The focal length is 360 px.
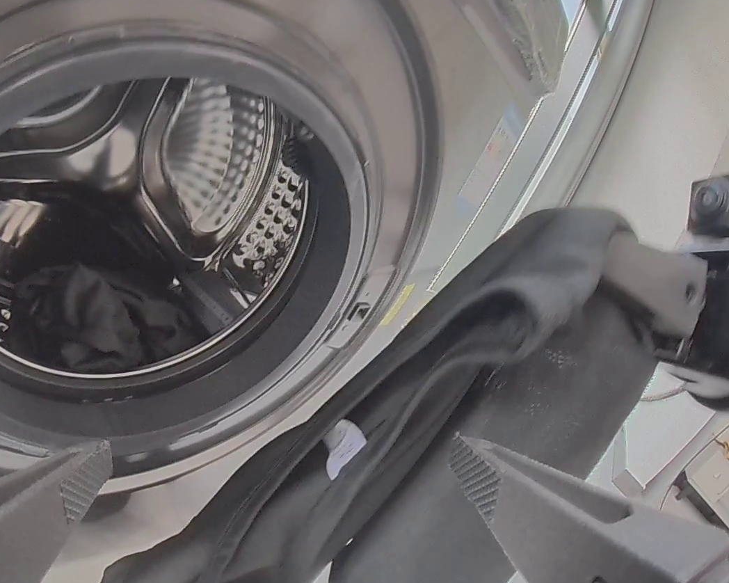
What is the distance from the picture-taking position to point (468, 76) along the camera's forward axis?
0.246m

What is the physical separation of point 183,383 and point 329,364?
155 millimetres

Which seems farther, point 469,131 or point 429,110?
point 469,131

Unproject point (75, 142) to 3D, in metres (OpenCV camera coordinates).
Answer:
(-0.313, -0.166, 0.295)

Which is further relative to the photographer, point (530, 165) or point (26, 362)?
point (530, 165)

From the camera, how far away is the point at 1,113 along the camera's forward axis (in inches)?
3.13

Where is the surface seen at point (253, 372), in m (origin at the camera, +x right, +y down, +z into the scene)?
(-0.104, 0.080, 0.333)

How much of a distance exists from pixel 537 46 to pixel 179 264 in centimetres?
52.5

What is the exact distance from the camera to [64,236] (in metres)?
0.348

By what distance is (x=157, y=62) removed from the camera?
0.112 meters

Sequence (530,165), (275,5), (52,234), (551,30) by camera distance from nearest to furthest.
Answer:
1. (275,5)
2. (551,30)
3. (52,234)
4. (530,165)

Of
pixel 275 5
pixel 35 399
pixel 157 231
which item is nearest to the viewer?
pixel 275 5

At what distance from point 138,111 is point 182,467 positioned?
1.323 feet

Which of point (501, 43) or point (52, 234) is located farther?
point (52, 234)

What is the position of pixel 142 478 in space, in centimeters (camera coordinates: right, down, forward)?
(-20.7, 19.2, 29.1)

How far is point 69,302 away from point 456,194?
387mm

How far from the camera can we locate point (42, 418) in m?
0.197

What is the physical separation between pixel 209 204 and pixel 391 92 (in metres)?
0.371

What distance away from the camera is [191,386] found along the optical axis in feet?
1.074

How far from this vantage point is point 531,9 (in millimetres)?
240

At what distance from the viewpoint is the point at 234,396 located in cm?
31.7

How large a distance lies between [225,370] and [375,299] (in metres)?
0.169

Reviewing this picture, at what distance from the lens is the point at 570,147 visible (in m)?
1.829
